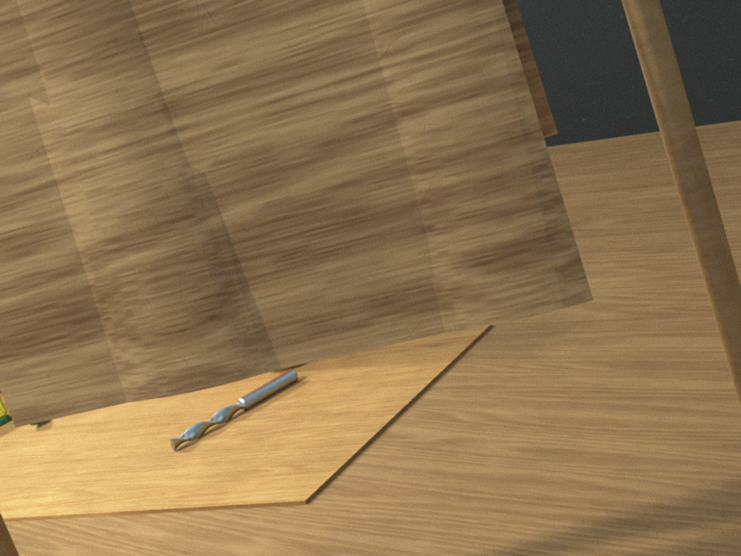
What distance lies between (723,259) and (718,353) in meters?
0.315

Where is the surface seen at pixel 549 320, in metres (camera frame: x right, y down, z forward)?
(0.128, 0.030, 1.006)

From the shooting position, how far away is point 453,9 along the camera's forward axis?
530mm

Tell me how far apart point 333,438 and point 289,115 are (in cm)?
39.1

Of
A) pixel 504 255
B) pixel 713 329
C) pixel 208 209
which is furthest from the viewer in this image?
pixel 713 329

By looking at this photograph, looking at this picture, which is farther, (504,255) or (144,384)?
(144,384)

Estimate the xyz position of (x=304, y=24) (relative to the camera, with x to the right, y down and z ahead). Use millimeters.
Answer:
(-26, -99, 551)

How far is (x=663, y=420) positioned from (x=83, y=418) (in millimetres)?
555

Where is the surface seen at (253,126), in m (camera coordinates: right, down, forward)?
(-0.047, -0.061, 0.571)

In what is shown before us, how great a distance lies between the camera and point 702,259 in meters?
0.542

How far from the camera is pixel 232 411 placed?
3.365ft

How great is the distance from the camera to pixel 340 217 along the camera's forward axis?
57.2 cm

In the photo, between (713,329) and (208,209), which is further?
(713,329)

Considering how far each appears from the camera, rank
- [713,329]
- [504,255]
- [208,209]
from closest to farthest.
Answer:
1. [504,255]
2. [208,209]
3. [713,329]

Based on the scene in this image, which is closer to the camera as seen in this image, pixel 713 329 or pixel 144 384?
pixel 144 384

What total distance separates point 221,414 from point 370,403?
0.127m

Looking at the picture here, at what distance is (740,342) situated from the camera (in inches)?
21.54

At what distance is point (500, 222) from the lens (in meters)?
0.549

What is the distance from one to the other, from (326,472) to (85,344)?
0.269 meters

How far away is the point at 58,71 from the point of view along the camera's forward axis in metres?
0.590

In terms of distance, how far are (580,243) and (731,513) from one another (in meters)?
0.533

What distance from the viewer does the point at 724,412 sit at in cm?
75.9

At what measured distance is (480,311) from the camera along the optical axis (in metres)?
0.564
